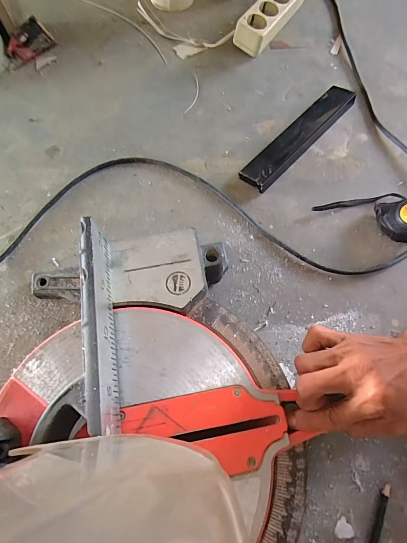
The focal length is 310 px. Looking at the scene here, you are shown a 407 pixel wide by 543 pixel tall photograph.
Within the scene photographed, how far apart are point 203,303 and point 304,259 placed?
163 millimetres

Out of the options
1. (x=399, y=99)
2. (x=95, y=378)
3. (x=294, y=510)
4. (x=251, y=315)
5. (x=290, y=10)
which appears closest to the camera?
(x=95, y=378)

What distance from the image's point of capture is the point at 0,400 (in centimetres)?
30.6

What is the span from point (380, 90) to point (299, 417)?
0.56 meters

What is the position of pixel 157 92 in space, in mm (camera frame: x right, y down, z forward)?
(-82, -323, 566)

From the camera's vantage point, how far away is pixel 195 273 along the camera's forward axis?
1.156 ft

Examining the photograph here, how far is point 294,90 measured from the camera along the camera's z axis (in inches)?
21.92

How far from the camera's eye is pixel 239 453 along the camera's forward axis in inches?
11.29

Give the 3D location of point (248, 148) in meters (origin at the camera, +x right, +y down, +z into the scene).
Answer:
(0.074, -0.201, 0.512)

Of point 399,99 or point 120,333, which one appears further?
point 399,99

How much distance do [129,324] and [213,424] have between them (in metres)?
0.13

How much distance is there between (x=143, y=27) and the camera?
2.043 ft

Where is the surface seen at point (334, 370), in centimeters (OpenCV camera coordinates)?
(11.4, 8.6, 27.2)

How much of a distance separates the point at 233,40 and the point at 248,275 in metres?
0.46

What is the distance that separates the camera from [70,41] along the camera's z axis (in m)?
0.61

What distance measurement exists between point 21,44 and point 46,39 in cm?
4.7

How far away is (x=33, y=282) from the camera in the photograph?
0.41m

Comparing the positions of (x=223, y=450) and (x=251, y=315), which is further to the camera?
(x=251, y=315)

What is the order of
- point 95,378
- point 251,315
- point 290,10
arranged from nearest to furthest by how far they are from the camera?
point 95,378 → point 251,315 → point 290,10

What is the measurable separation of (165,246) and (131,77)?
0.40 metres

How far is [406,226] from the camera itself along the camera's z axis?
1.340ft

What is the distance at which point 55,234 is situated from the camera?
456 mm

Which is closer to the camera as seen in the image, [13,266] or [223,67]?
[13,266]
